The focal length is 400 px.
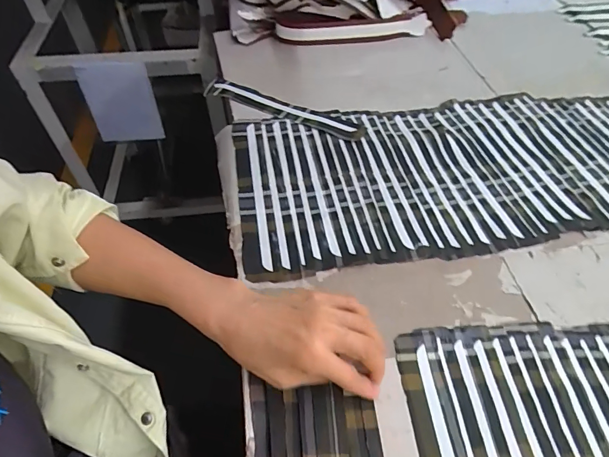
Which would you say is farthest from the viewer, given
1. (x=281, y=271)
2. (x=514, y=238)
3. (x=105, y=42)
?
(x=105, y=42)

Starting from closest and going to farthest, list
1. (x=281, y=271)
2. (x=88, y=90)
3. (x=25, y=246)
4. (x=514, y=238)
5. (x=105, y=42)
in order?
1. (x=25, y=246)
2. (x=281, y=271)
3. (x=514, y=238)
4. (x=88, y=90)
5. (x=105, y=42)

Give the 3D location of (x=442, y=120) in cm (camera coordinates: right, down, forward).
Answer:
(20.2, -15.7, 58.7)

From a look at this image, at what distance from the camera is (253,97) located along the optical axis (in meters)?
0.598

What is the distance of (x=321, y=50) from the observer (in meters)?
0.717

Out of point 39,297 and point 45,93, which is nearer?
point 39,297

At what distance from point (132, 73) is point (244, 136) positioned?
0.478 meters

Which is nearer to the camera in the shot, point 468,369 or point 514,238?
point 468,369

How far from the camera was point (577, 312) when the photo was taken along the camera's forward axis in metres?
0.413

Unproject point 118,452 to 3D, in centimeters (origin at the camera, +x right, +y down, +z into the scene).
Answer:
(-16.7, 20.1, 36.0)

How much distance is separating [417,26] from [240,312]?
0.648 metres

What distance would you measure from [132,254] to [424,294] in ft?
0.935

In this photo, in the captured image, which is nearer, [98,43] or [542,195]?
[542,195]

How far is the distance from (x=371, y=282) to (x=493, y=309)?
0.125 m

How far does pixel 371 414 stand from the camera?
1.111ft

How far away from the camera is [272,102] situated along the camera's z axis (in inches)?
23.46

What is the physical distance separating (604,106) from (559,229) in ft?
0.935

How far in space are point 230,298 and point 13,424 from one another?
16.1 centimetres

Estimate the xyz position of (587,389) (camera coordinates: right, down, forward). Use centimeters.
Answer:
(25.2, 14.3, 35.8)

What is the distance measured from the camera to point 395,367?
1.194 feet

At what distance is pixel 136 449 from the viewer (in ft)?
1.193

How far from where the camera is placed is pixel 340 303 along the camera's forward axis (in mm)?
341

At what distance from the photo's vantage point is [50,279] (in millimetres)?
357
